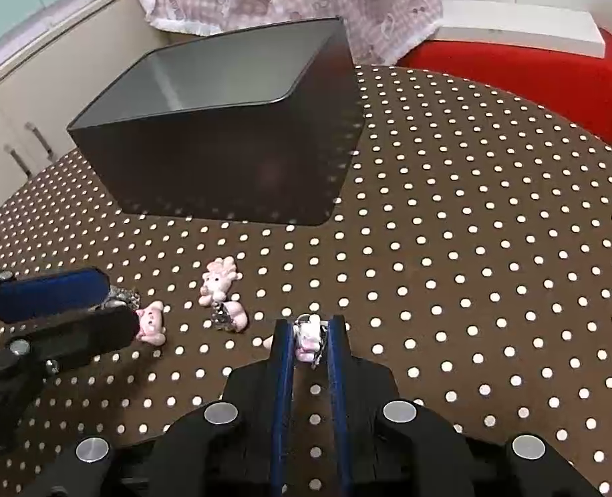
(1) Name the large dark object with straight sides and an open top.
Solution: It is an open box.
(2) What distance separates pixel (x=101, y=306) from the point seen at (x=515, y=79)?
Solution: 1.202 m
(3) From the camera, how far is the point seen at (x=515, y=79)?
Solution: 1.010 m
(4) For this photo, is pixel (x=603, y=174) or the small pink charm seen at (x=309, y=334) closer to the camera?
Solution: the small pink charm seen at (x=309, y=334)
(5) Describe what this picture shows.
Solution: A gripper reaches toward small pink figures with metal rings on a brown surface with white dots, with a dark open box behind them.
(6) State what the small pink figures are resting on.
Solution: They are on a brown surface covered in white dots.
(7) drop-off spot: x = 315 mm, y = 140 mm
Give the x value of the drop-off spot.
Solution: The x value is 315 mm.
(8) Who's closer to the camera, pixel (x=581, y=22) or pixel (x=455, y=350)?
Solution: pixel (x=455, y=350)
